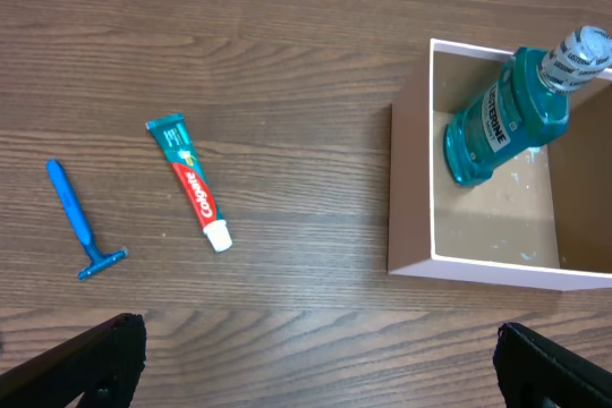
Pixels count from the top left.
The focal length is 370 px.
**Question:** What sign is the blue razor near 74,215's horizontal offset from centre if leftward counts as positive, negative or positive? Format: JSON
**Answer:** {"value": "positive"}

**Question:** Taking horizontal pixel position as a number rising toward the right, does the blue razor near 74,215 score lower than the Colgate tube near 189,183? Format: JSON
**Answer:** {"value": "yes"}

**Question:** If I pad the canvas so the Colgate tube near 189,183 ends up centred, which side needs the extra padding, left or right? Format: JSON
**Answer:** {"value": "left"}

